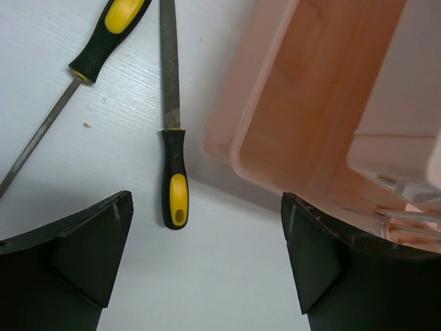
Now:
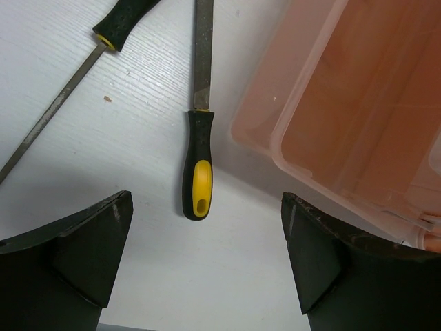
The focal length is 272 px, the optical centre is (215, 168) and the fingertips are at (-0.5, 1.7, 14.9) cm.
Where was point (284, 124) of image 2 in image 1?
[241, 136]
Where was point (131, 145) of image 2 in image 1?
[111, 165]
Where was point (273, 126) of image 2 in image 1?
[231, 140]
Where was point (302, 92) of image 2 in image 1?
[255, 106]
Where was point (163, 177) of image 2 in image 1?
[143, 192]
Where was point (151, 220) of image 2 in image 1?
[135, 232]
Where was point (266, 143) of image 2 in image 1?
[228, 155]
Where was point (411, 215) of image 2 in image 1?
[367, 210]
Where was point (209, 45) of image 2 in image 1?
[175, 70]
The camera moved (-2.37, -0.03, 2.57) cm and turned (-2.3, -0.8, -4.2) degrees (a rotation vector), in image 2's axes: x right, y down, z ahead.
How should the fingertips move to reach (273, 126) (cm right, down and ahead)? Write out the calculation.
In image 1: (231, 140)
Lens distortion: small
Corrected for the turn = (231, 140) rotated by (2.3, 0.8, 4.2) degrees = (237, 130)
Parallax in x = 237 - 273 = -36 px
Pixels from centre = 237 - 215 = 22 px
Depth = (focal length · move right - pixels from centre · move ahead) / parallax = (272 · (-2.37) - 22 · 2.57) / (-36) = (-644.64 - 56.54) / (-36) = -701.18 / (-36) = 19.5 cm
Right of the camera = (x - centre x) · depth / focal length = (273 - 215) · 19.5 / 272 = 4.2 cm
Down from the camera = (y - centre y) · depth / focal length = (126 - 168) · 19.5 / 272 = -3.0 cm
Offset = (right, down, depth) - fingertips = (4.2, -3.0, 19.5) - (-0.5, 1.7, 14.9) = (4.7, -4.7, 4.6) cm
Would closing now pinch that exact spot? no
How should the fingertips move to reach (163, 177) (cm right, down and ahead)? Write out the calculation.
In image 1: (143, 192)
Lens distortion: small
Corrected for the turn = (143, 192) rotated by (2.3, 0.8, 4.2) degrees = (146, 176)
Parallax in x = 146 - 163 = -17 px
Pixels from centre = 146 - 215 = -69 px
Depth = (focal length · move right - pixels from centre · move ahead) / parallax = (272 · (-2.37) - (-69) · 2.57) / (-17) = (-644.64 - (-177.33)) / (-17) = -467.31 / (-17) = 27.5 cm
Right of the camera = (x - centre x) · depth / focal length = (163 - 215) · 27.5 / 272 = -5.3 cm
Down from the camera = (y - centre y) · depth / focal length = (177 - 168) · 27.5 / 272 = 0.9 cm
Offset = (right, down, depth) - fingertips = (-5.3, 0.9, 27.5) - (-0.5, 1.7, 14.9) = (-4.8, -0.8, 12.6) cm
Would closing now pinch that exact spot? no
